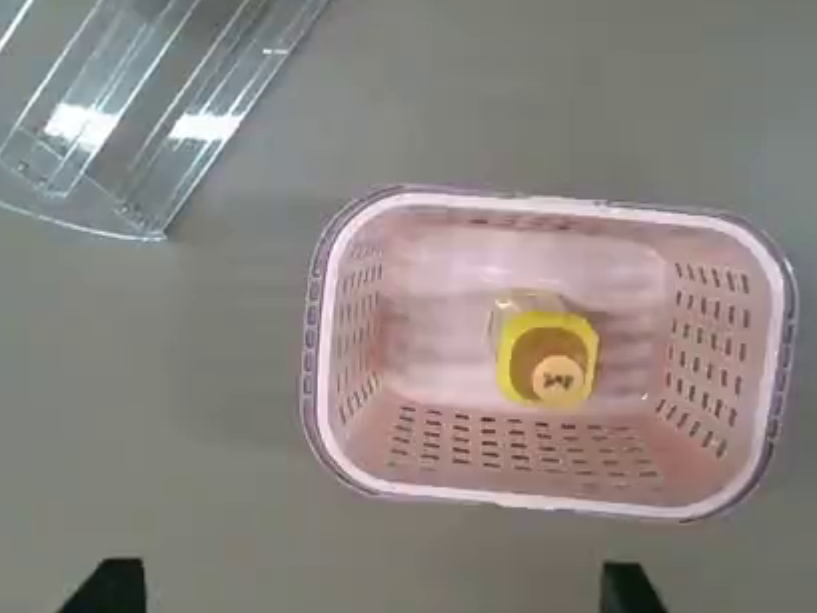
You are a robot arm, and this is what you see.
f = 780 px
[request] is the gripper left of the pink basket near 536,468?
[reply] yes
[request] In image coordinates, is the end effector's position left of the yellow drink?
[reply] yes
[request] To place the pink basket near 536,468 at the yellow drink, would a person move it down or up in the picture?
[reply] up
